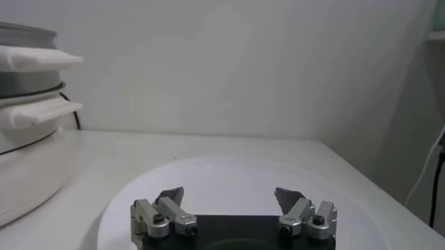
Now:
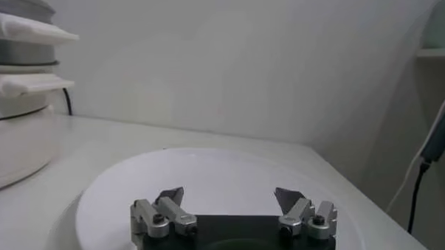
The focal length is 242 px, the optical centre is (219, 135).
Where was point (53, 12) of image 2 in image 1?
[55, 34]
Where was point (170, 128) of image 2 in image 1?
[179, 135]
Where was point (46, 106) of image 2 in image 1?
[56, 129]
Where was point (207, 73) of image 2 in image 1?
[211, 76]
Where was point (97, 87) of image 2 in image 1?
[102, 100]
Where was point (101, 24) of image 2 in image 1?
[101, 37]
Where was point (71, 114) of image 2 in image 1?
[79, 128]
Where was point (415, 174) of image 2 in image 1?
[433, 163]
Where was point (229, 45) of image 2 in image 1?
[231, 46]
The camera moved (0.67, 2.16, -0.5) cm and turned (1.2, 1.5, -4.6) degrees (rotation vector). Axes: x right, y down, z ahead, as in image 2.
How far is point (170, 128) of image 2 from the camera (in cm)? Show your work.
In image 1: (179, 135)
Lens distortion: small
With the camera's turn undone = (179, 135) rotated by (-1.2, -1.5, 4.6) degrees = (172, 137)
Parallax in y = 137 - 128 = 9 px, too small to triangulate
Estimated depth: about 62.8 cm
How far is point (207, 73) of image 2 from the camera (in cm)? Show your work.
In image 1: (211, 76)
Lens distortion: small
With the camera's turn undone = (211, 76) rotated by (-1.2, -1.5, 4.6) degrees = (209, 81)
Parallax in y = 81 - 73 = 8 px, too small to triangulate
Estimated depth: about 59.4 cm
